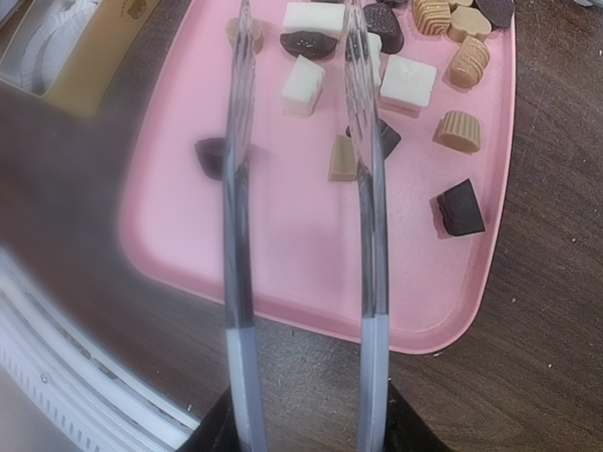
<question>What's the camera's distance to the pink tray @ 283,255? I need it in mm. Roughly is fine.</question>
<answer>Somewhere near 178 mm.</answer>
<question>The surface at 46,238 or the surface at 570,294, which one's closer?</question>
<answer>The surface at 570,294 is closer.</answer>
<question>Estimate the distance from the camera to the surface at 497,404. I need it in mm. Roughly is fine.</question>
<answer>About 161 mm from the camera.</answer>
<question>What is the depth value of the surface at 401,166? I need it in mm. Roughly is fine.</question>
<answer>Around 171 mm.</answer>
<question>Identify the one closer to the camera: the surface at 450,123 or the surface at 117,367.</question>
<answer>the surface at 450,123</answer>
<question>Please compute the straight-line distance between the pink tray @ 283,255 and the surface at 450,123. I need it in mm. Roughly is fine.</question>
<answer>About 118 mm, straight-line.</answer>
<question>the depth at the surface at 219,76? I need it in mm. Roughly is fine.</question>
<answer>The depth is 186 mm.</answer>
